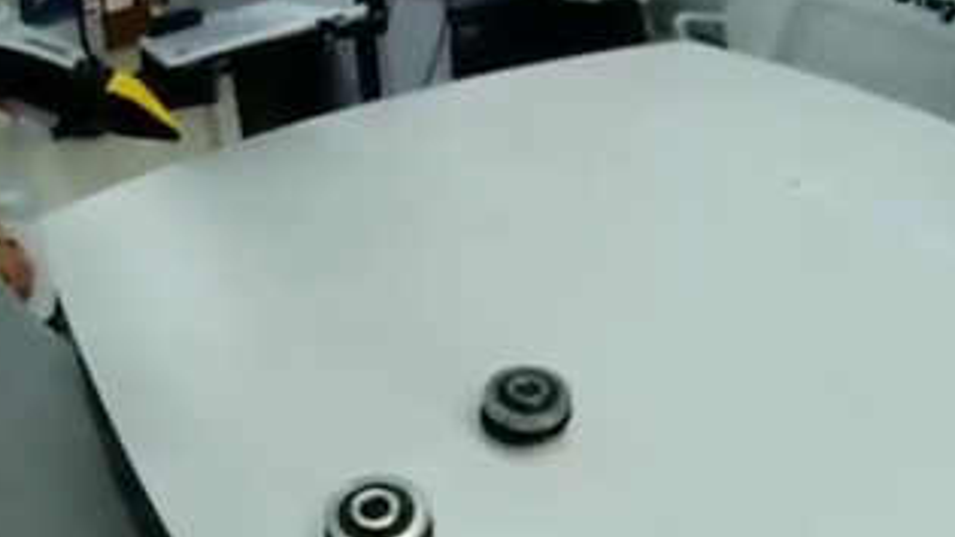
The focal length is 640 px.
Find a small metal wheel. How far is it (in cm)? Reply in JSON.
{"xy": [377, 520], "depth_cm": 23.9}
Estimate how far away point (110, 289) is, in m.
0.414
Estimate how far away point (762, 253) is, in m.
0.448
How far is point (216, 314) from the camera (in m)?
0.387
